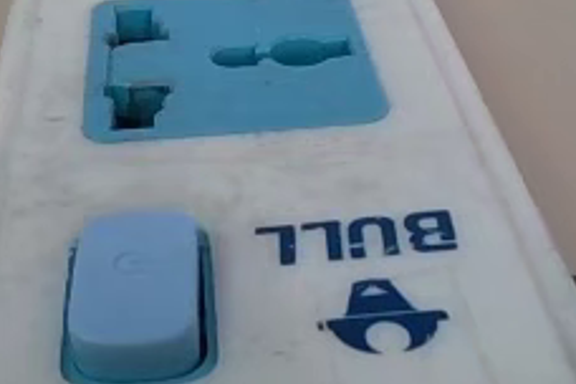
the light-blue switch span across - 1.1 cm
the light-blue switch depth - 8.4 cm
